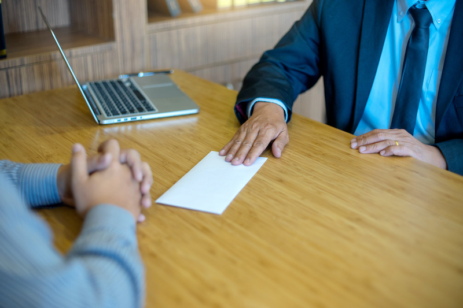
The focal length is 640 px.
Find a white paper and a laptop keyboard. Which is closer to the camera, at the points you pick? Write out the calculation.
White paper: at (210, 184), depth ≈ 118.8 cm
Laptop keyboard: at (120, 98), depth ≈ 149.4 cm
Compare the depths: 118.8 < 149.4
Closer to the camera: white paper
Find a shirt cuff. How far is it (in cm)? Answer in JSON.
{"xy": [40, 184], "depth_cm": 111.8}
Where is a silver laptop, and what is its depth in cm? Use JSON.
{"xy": [131, 96], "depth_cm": 151.3}
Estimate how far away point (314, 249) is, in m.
1.047
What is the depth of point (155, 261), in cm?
102.4
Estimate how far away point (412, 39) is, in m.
1.437
